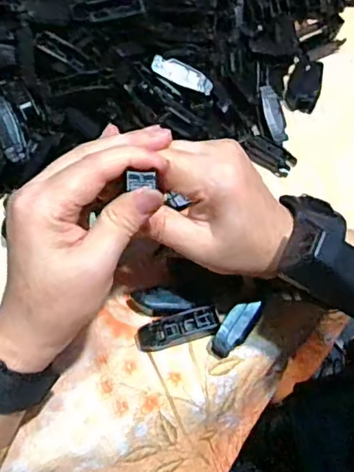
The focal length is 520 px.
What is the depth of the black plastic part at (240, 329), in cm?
35.1
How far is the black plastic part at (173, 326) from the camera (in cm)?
35.7
